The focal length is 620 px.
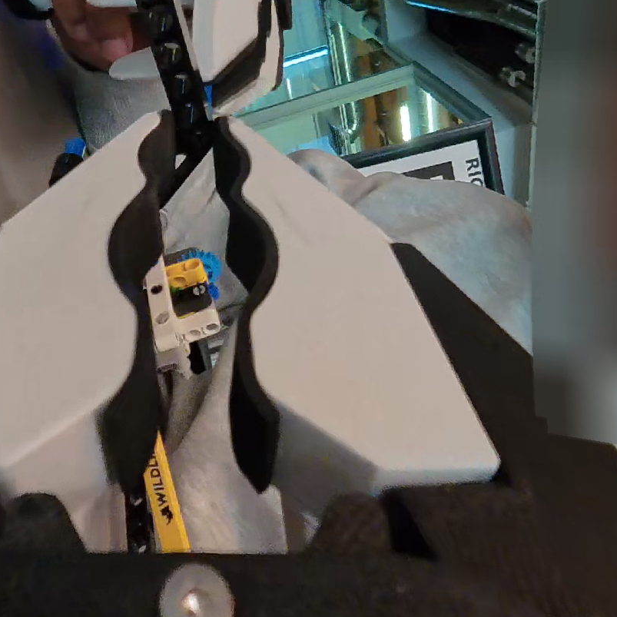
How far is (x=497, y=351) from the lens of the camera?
0.085m

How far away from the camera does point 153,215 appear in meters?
0.099

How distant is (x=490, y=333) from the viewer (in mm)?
87

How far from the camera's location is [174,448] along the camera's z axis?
363mm

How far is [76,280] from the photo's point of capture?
0.275 ft

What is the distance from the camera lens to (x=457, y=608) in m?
0.059

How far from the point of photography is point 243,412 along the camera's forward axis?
81mm

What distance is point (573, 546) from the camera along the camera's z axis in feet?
0.226
